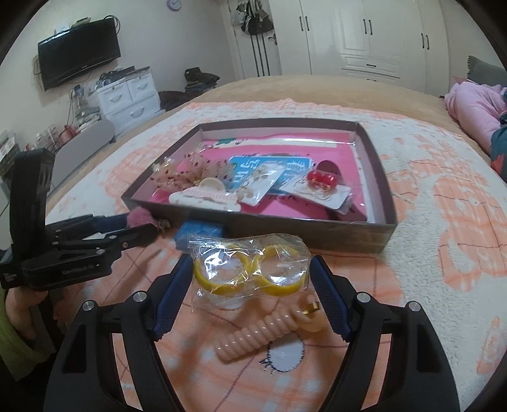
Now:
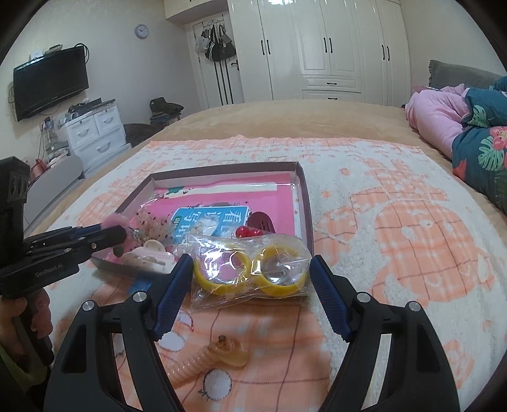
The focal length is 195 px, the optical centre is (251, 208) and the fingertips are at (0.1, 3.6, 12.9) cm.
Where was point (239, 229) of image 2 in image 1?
[311, 173]
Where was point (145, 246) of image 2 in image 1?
[201, 185]
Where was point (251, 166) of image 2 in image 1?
[309, 121]
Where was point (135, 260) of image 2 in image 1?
[188, 199]
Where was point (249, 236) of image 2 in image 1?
[323, 182]
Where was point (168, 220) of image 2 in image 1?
[226, 162]
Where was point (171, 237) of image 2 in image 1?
[230, 180]
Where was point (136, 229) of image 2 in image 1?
[186, 172]
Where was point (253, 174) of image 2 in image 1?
[310, 130]
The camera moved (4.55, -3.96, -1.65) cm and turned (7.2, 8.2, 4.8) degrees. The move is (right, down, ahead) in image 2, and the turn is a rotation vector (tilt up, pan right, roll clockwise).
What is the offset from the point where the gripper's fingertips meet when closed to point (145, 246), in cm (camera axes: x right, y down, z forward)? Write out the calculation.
Match in image 1: (201, 185)
Lens distortion: too large to triangulate
Depth ≈ 20.7 cm
Right of the camera ≈ -12.7 cm
Down from the camera ≈ 4.6 cm
Offset = (right, down, depth) − fingertips = (-12.7, 4.6, 20.7) − (0.1, 3.6, 12.9) = (-12.8, 1.0, 7.8) cm
Between the fingers? no
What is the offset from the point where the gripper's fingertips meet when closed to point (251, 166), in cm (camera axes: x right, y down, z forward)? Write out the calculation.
Match in image 1: (309, 121)
Lens distortion: too large to triangulate
Depth ≈ 33.9 cm
Right of the camera = (x − centre x) × depth / focal length = (251 − 251) × 33.9 / 195 = 0.0 cm
Down from the camera = (y − centre y) × depth / focal length = (166 − 208) × 33.9 / 195 = -7.3 cm
Offset = (right, down, depth) − fingertips = (0.0, -7.3, 33.9) − (0.1, 3.6, 12.9) = (-0.1, -10.9, 21.0) cm
Between the fingers? no
